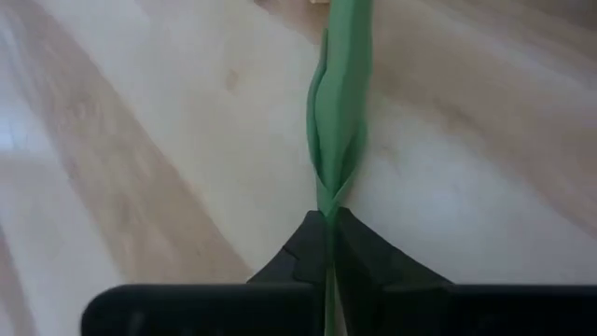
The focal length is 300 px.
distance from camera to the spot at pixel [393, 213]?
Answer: Approximately 3.9 inches.
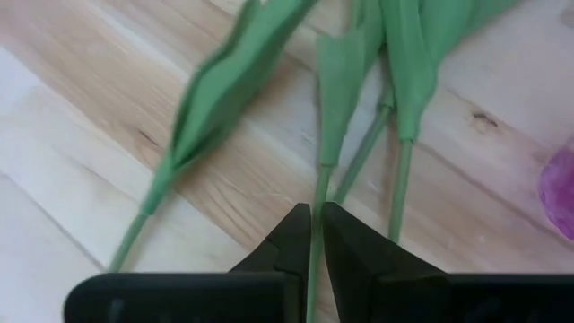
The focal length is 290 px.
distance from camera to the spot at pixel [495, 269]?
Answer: Approximately 4.3 inches.
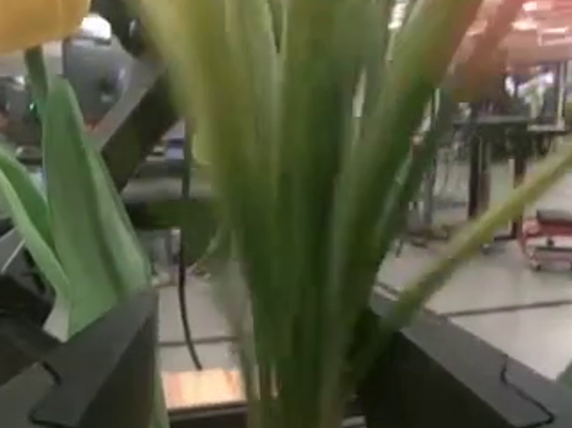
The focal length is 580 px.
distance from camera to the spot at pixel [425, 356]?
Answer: Approximately 3.2 inches.
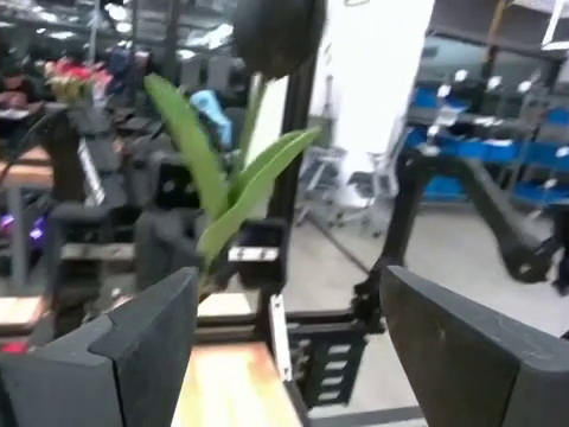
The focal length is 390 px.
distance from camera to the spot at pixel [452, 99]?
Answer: Approximately 198.9 inches.
